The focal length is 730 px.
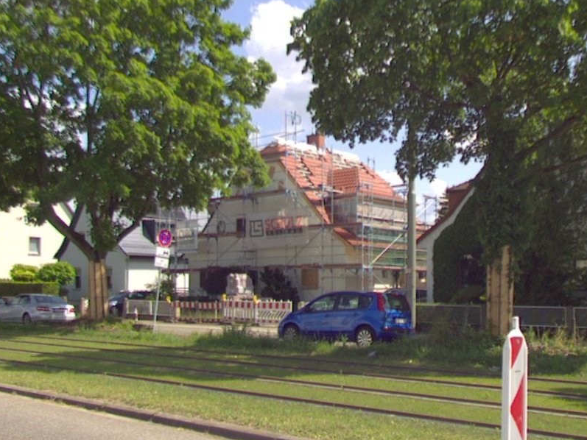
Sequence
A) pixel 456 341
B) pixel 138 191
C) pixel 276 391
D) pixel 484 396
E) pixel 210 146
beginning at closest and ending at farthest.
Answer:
1. pixel 484 396
2. pixel 276 391
3. pixel 456 341
4. pixel 210 146
5. pixel 138 191

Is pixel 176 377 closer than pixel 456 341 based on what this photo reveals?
Yes

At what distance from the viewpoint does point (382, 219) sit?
1569 inches

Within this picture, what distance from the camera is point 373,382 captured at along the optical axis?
12.3 meters

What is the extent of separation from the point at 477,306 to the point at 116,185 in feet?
42.5

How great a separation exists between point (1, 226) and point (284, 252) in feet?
110

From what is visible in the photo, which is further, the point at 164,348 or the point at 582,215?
the point at 582,215

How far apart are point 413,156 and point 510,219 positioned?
12.1 ft

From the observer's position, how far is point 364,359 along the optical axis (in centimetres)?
1602

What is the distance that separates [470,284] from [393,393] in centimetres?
2047

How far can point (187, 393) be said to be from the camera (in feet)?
35.8

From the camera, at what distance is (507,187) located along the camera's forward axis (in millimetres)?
16290

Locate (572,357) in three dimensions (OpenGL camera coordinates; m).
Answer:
(5.59, -2.67, -14.32)

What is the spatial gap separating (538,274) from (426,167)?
9.04 m

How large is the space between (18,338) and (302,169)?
20878mm

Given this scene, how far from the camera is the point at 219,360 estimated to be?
1653 centimetres

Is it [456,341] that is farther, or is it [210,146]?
[210,146]

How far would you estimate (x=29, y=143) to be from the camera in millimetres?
25467

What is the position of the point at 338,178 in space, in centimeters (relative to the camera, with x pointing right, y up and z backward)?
(260, 226, -4198)

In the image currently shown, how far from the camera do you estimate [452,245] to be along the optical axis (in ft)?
107

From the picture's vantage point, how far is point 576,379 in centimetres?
1230

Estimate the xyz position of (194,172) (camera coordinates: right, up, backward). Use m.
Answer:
(-4.25, 1.99, -32.39)

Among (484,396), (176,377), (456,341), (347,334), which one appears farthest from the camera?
(347,334)
